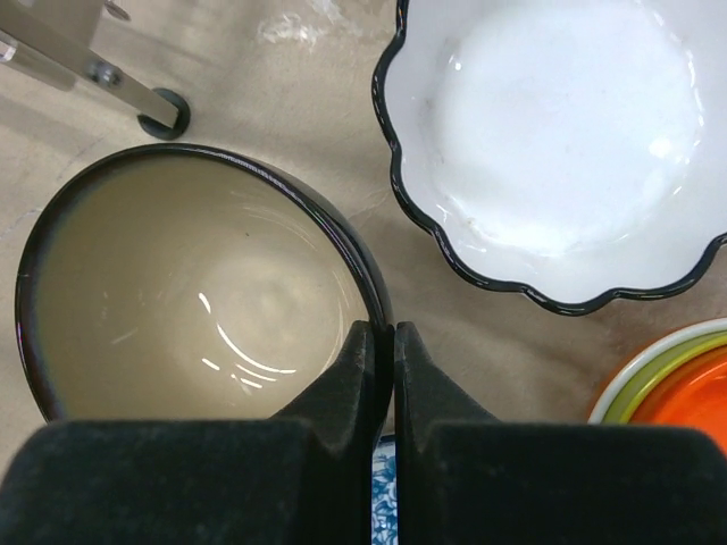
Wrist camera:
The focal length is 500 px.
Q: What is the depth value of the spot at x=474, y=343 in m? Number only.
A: 0.231
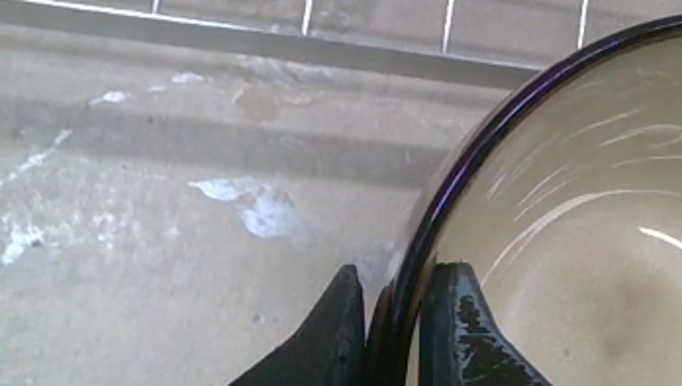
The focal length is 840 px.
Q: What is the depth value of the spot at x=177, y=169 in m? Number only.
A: 0.270
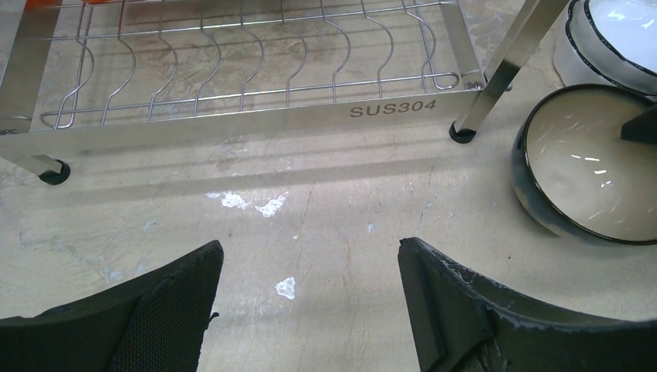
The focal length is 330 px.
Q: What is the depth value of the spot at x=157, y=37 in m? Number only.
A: 0.364
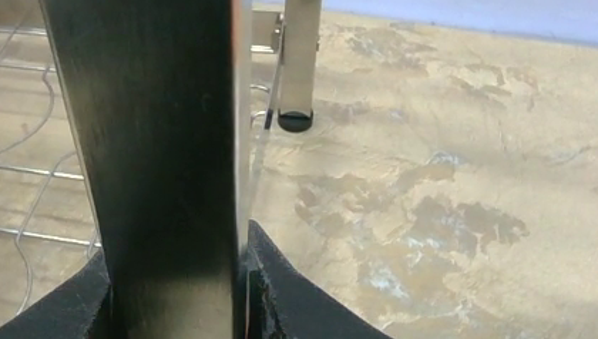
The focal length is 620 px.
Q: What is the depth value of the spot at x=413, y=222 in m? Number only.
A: 0.365
